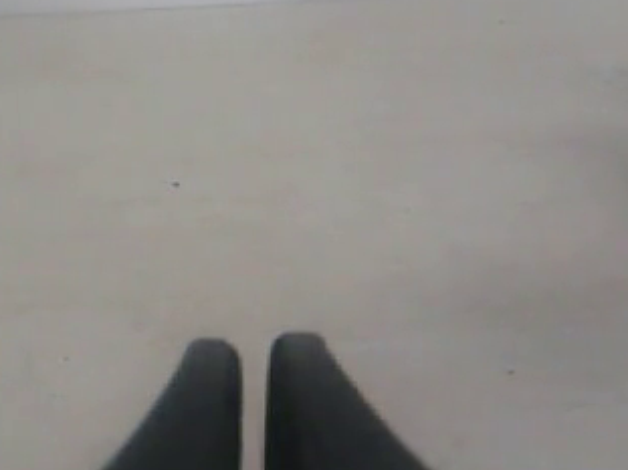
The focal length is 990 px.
Which is closest to the camera between the point at column 364, row 184 and the point at column 217, row 291? point at column 217, row 291
Quick one: the point at column 85, row 243 or the point at column 592, row 422, which is farther out from the camera? point at column 85, row 243
Let me know the depth of the point at column 287, row 299. In centimeters, please. Number only. 41
